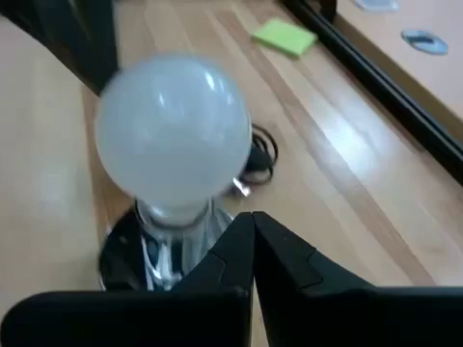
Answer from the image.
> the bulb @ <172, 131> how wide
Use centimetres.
6.2 centimetres
